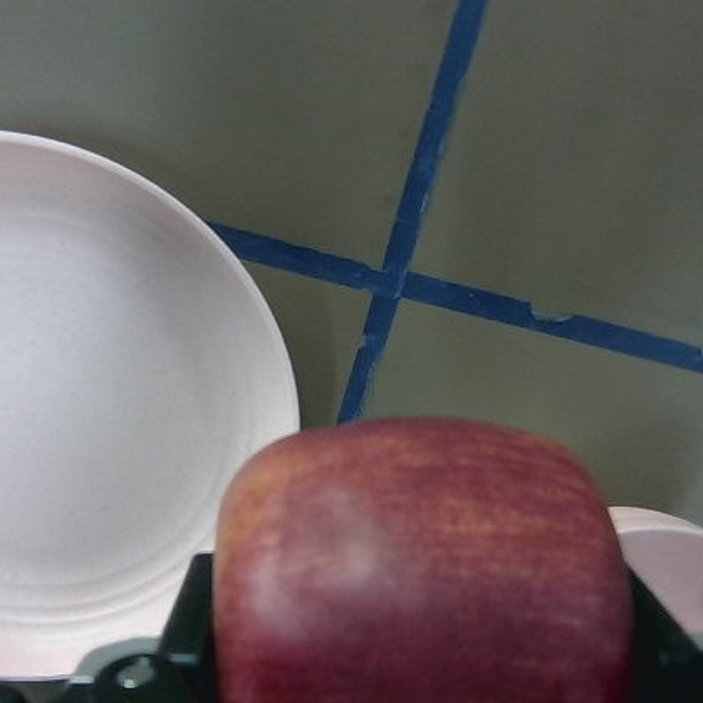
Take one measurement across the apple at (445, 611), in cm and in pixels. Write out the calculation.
Real span ≈ 6.6 cm
Edges: (213, 611), (631, 611)
Span in pixels = 631 - 213 = 418 px
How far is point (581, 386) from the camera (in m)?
0.301
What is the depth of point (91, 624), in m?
0.298
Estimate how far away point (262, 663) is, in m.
0.114
